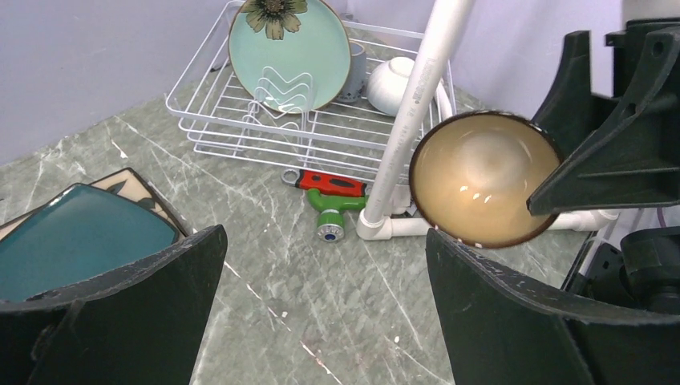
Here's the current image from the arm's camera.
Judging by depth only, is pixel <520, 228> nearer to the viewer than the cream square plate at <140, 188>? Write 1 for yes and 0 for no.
1
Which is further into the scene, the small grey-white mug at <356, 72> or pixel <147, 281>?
small grey-white mug at <356, 72>
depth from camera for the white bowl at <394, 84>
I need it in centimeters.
59.9
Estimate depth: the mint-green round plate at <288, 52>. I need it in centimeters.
56.9
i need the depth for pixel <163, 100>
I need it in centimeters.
61.4
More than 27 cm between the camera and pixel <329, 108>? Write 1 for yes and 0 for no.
1
